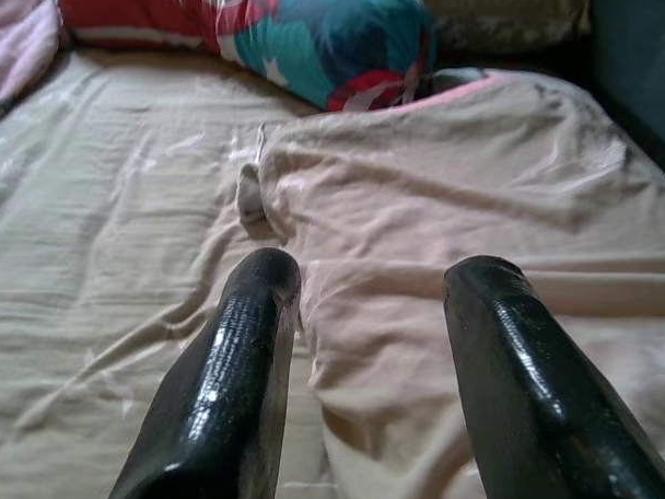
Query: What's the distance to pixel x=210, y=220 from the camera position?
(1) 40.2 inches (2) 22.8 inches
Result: (2) 22.8 inches
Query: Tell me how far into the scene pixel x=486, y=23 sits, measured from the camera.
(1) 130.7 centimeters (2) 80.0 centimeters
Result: (2) 80.0 centimeters
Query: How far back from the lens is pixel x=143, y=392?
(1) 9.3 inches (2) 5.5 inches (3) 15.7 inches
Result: (3) 15.7 inches
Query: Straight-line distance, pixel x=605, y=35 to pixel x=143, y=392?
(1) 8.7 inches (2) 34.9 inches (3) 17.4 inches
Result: (2) 34.9 inches
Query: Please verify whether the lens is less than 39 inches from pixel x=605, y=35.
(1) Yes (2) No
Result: (1) Yes
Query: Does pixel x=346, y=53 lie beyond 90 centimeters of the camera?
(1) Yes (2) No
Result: (2) No
